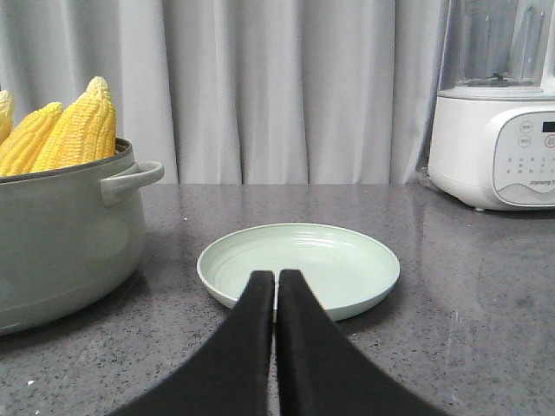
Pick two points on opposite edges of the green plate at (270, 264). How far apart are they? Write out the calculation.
Real size ≈ 19.2 cm
Opposite edges: (200, 256), (396, 280)
Size in the image = √((396 − 200)² + (280 − 256)²) = 197 px
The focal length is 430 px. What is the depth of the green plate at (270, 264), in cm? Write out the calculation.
Distance = focal length × real size / size in the image = 430 × 19.2 / 197 = 41.9 cm
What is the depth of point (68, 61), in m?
0.762
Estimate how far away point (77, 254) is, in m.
0.351
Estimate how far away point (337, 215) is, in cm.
63.8
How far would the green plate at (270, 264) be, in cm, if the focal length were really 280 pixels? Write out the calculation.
Distance = focal length × real size / size in the image = 280 × 19.2 / 197 = 27.3 cm
